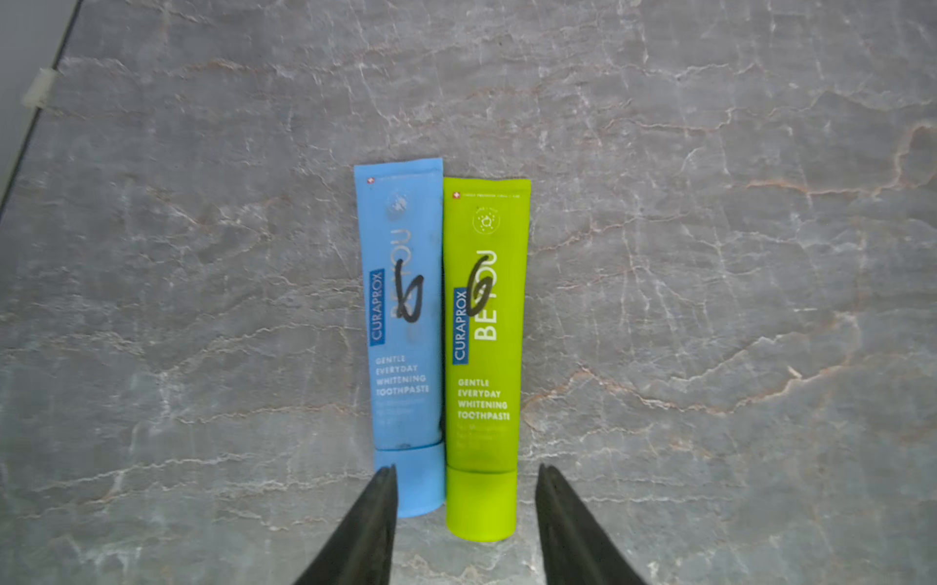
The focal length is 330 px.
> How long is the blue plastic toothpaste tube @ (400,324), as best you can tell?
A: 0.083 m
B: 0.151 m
B: 0.151 m
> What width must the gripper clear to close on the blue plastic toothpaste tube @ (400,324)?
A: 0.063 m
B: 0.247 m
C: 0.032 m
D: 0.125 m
C: 0.032 m
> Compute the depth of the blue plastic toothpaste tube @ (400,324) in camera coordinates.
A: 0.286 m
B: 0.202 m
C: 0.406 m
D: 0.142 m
D: 0.142 m
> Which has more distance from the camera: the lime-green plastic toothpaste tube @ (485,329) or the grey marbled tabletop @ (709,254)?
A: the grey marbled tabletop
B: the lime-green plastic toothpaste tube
A: the grey marbled tabletop
